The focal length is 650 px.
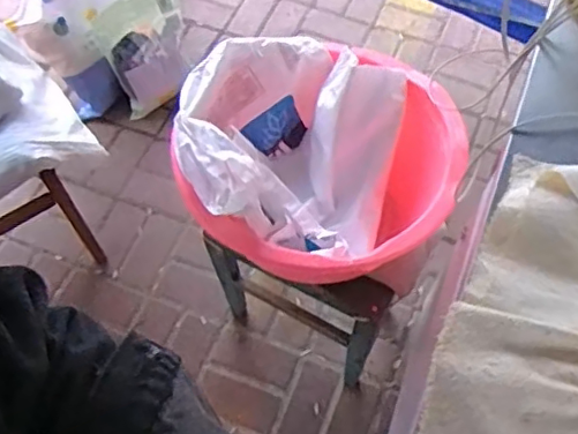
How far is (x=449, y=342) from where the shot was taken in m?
0.540

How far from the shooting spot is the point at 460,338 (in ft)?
1.773

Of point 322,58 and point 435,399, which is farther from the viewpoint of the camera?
point 322,58

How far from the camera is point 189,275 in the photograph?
1575 mm

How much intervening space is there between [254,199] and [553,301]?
1.318 feet

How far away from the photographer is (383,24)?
6.150 ft

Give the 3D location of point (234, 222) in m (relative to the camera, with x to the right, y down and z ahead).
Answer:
(-0.074, 0.007, 0.906)

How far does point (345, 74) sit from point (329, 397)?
72.2 centimetres

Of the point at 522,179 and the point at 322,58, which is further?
the point at 322,58

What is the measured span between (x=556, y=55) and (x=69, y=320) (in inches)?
24.35

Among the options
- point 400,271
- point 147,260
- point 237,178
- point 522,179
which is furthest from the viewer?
point 147,260

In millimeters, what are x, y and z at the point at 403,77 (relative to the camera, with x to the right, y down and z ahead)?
(180, -219, 1024)

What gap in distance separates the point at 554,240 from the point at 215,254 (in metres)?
0.721

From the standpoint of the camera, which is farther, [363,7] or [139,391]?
[363,7]

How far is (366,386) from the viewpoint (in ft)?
4.607

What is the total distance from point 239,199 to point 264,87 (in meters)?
0.282

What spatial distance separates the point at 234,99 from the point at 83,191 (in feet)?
2.550

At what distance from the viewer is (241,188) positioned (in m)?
0.827

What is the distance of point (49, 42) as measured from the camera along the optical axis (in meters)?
1.639

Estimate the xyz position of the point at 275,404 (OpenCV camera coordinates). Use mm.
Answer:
(-29, 402, 1406)

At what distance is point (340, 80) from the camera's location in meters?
1.006

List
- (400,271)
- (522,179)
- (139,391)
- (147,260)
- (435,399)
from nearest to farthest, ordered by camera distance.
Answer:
1. (139,391)
2. (435,399)
3. (522,179)
4. (400,271)
5. (147,260)

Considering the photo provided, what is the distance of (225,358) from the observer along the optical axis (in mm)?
1485
